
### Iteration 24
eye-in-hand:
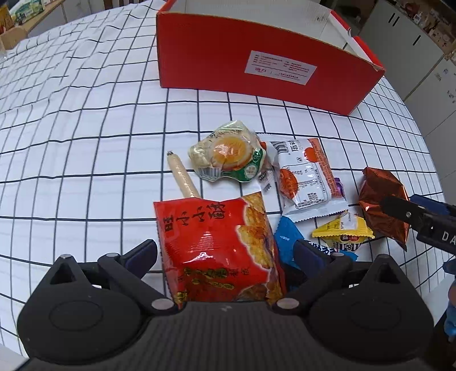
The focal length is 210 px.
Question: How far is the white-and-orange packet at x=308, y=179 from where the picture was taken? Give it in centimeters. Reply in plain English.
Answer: That's 19 cm.

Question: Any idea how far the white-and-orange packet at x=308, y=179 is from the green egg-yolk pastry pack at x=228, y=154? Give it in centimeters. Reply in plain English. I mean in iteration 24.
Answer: Looks like 8 cm.


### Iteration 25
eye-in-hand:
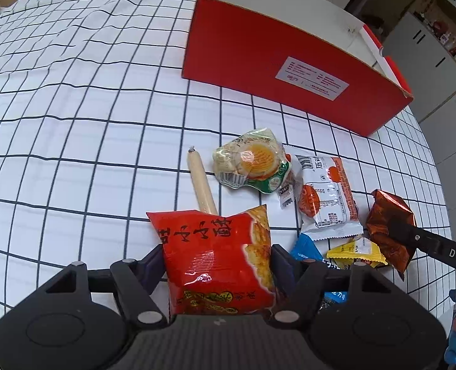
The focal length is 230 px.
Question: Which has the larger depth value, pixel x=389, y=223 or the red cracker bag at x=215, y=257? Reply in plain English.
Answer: My answer is pixel x=389, y=223.

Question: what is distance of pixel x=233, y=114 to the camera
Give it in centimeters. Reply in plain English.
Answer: Looks like 25 cm.


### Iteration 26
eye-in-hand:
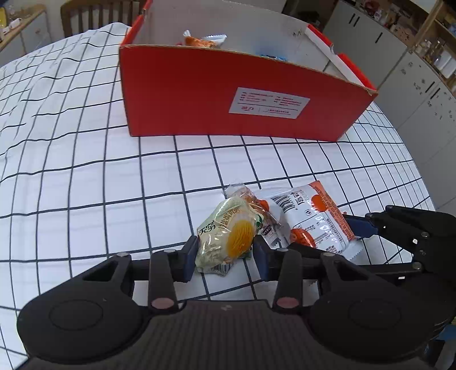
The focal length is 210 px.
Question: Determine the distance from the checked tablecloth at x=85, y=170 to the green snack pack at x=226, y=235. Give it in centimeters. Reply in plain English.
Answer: That's roughly 15 cm.

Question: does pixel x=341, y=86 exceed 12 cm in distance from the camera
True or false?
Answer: true

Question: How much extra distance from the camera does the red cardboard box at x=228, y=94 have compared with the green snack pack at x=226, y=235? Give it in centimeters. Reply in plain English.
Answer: It's 4 cm deeper.

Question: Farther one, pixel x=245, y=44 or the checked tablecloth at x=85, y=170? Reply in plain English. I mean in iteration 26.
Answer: The farther one is pixel x=245, y=44.

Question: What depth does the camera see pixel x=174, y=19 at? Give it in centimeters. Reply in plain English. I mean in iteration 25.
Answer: The camera is 30 cm from pixel x=174, y=19.

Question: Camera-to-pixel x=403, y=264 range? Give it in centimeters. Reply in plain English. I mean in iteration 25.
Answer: It's 18 cm away.

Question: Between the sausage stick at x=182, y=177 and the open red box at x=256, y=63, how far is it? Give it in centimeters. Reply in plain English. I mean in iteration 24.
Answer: Roughly 15 cm.

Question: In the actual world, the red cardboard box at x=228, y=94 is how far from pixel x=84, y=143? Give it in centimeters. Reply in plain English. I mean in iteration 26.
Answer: Just about 16 cm.

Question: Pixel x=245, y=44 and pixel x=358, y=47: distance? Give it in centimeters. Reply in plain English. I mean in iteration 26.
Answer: Approximately 212 cm.

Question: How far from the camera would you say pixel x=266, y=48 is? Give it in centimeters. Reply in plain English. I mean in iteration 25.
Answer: Approximately 20 cm.

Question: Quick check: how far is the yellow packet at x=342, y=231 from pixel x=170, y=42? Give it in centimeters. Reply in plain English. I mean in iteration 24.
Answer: The distance is about 25 cm.

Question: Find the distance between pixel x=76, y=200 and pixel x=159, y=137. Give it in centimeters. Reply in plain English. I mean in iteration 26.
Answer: Roughly 11 cm in a straight line.

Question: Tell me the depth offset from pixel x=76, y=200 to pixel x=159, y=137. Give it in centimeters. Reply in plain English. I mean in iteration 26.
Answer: Pixel x=159, y=137 is 5 cm farther back.

